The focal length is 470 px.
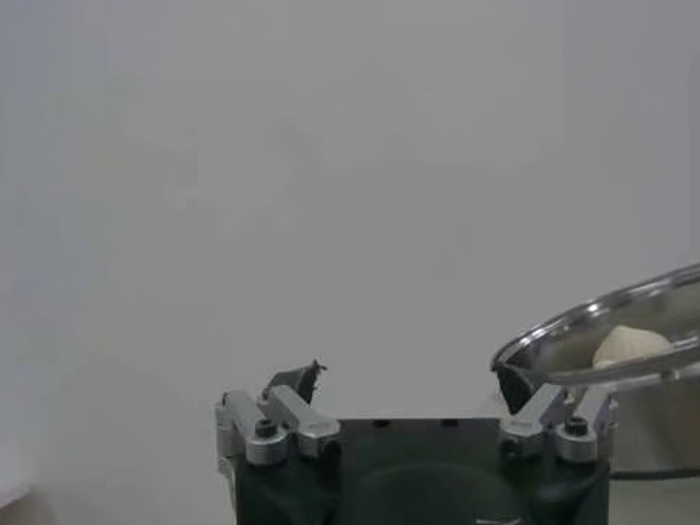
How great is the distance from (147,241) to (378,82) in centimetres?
41.3

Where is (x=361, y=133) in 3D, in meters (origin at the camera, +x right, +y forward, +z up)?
(0.018, 0.694, 0.191)

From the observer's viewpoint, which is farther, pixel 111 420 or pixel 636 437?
pixel 111 420

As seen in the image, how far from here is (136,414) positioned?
0.702 meters

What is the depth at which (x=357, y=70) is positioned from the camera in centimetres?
69.7

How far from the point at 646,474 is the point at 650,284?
26.3 centimetres

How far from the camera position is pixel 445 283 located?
0.682m

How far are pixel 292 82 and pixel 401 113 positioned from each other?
167 millimetres

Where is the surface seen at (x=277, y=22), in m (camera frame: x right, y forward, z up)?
(-0.107, 0.704, 0.357)

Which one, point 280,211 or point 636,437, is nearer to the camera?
point 636,437

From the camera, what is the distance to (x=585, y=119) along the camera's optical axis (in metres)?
0.680

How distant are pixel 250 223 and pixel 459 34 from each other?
16.53 inches

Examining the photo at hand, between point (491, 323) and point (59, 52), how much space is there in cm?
75.1

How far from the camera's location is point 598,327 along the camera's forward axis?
48.4 centimetres

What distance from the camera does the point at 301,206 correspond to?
27.42 inches

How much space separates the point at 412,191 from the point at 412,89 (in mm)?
153

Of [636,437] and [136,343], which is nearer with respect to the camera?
[636,437]

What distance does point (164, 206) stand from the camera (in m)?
0.706

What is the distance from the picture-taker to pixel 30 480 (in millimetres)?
710

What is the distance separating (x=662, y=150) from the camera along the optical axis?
2.210ft

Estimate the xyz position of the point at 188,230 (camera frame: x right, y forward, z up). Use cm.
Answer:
(-23.4, 70.4, 4.7)
